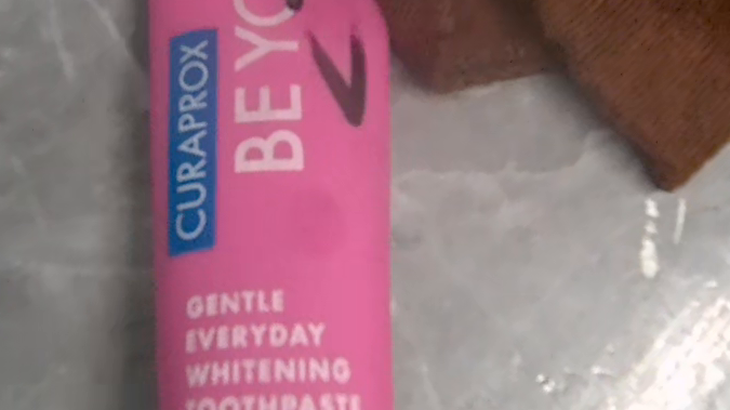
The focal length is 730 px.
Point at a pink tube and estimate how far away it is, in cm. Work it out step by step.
Location: (270, 49)
Endpoints: (155, 278), (388, 272)
Size in the image = √((388 − 155)² + (278 − 272)²) = 233 px
True size ≈ 3.3 cm
Distance = focal length × true size ÷ size in the image = 730 × 3.3 ÷ 233 = 10.3 cm
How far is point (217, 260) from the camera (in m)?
0.098
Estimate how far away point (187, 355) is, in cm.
9.6
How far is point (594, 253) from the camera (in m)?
0.122
